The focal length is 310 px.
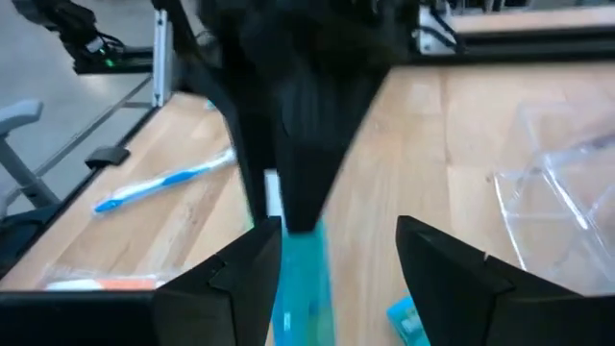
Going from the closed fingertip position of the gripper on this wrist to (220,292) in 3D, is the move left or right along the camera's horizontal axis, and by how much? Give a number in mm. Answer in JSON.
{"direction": "left", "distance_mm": 27}

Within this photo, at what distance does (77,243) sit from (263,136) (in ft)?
0.975

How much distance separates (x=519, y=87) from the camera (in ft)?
1.289

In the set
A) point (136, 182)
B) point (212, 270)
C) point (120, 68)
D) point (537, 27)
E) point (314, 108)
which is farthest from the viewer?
point (120, 68)

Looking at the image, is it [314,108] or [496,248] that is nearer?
[314,108]

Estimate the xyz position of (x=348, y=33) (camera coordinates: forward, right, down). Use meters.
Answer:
(0.098, 0.012, -0.045)

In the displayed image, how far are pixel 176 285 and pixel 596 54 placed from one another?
0.556 meters

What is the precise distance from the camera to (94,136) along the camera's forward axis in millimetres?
2127

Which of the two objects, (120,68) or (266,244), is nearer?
(266,244)

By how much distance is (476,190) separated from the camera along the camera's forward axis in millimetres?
293

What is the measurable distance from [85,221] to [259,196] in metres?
0.310

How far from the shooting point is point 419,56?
0.456 metres

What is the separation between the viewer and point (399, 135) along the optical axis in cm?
36.3

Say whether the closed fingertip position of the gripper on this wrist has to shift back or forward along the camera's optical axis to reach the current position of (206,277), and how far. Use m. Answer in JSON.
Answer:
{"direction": "back", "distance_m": 0.046}

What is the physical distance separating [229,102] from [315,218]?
6.6 cm

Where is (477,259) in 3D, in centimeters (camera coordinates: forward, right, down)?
(7.2, 3.9, 2.0)

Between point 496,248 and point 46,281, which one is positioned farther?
point 46,281

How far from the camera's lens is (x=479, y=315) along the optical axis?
2.46 inches

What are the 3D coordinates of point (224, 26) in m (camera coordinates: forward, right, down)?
(0.143, -0.039, -0.068)

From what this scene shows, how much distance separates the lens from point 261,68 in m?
0.111

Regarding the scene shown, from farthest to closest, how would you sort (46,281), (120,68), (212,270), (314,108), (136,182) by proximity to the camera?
1. (120,68)
2. (136,182)
3. (46,281)
4. (314,108)
5. (212,270)

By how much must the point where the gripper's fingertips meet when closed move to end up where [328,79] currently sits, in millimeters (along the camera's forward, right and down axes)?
(6, -4, -54)

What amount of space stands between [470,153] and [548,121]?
10.3 centimetres

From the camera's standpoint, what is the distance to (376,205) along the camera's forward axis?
11.78 inches

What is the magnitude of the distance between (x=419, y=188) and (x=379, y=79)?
20.7 cm

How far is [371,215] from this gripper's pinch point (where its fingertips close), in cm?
18.9

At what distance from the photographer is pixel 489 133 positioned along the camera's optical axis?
1.127 feet
